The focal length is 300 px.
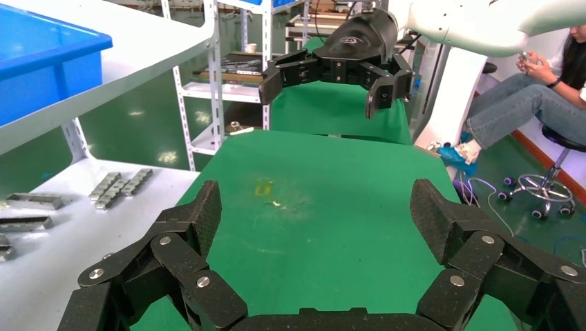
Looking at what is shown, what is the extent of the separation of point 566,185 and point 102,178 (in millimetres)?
2994

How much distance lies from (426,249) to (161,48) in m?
0.618

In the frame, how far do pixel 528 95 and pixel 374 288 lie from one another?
1889 mm

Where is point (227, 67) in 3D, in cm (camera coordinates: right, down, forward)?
(-38.7, -59.3, 173.9)

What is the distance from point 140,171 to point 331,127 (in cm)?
90.2

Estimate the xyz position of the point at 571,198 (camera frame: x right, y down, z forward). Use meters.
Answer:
(1.941, 0.204, 2.086)

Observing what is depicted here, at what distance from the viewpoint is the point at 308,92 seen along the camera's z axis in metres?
1.425

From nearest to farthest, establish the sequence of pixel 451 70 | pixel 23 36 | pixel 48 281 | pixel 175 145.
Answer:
1. pixel 23 36
2. pixel 48 281
3. pixel 451 70
4. pixel 175 145

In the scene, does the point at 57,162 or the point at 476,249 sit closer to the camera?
the point at 476,249

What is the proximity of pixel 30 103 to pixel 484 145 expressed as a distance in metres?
2.181

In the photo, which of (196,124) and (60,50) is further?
(196,124)

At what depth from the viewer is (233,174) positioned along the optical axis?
2.355 feet

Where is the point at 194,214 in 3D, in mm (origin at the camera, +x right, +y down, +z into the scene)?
(-41, 19, 124)

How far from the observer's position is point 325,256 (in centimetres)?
52.1

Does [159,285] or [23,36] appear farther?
[23,36]

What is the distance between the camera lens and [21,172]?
217.5cm

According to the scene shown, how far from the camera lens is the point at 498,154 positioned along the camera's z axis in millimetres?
2681

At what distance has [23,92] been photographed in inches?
11.84

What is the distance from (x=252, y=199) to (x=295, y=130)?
939 millimetres

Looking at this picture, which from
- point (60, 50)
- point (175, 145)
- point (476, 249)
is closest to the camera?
point (476, 249)

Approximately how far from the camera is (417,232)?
58.2 cm

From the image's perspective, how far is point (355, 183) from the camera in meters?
0.711

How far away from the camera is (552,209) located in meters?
2.088
